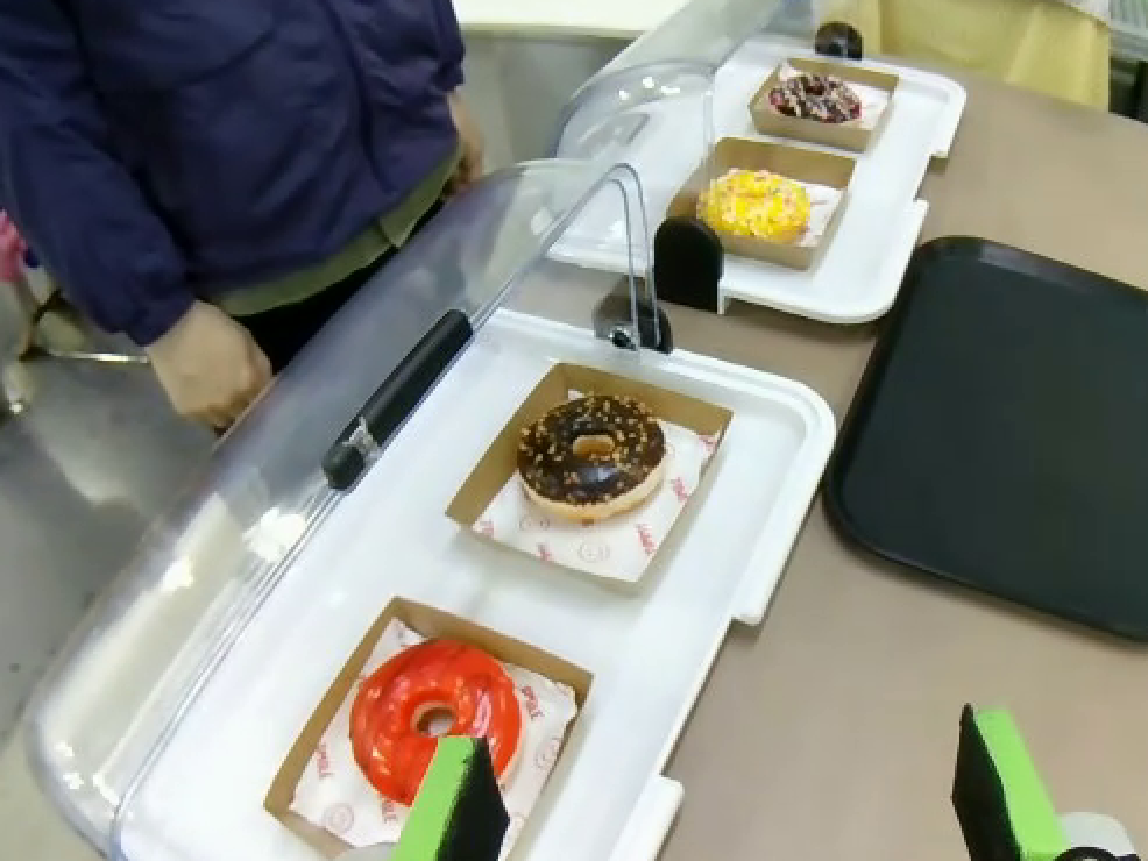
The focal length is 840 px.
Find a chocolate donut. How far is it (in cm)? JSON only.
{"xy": [592, 459], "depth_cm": 51.6}
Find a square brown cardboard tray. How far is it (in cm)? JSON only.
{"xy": [431, 622], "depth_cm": 45.5}
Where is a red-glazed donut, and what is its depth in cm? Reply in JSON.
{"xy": [436, 676], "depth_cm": 42.0}
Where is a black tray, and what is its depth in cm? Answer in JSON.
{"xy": [1025, 454], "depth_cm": 53.6}
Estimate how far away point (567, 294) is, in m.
0.664
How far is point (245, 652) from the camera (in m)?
0.476
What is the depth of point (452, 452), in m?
0.567
